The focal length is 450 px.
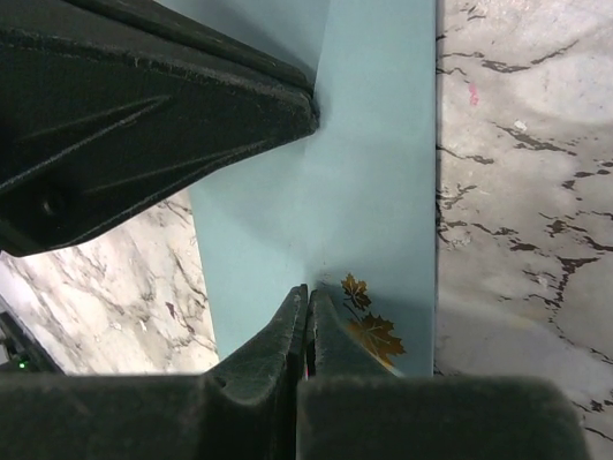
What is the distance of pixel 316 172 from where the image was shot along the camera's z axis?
0.447 feet

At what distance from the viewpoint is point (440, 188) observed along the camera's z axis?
11.1cm

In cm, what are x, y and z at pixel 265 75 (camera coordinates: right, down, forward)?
(-1.0, -3.8, 11.4)

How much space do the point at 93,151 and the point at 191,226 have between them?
8.6 centimetres

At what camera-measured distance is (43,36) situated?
0.088 metres

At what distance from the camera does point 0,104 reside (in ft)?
0.334

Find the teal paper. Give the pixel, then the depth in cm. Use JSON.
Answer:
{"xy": [385, 168], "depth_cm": 11.9}

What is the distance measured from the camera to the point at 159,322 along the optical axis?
254 millimetres

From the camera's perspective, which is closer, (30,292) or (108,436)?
(108,436)

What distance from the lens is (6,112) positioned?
0.103 m

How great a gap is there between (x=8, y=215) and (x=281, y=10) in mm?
88

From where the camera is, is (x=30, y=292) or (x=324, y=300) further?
(x=30, y=292)

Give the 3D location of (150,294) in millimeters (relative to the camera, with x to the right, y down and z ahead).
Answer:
(-85, 36, 251)

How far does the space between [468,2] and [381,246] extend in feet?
0.209

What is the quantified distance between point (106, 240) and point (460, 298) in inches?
8.62

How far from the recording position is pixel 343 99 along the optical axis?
0.399 ft

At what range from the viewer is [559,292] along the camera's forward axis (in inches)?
3.87
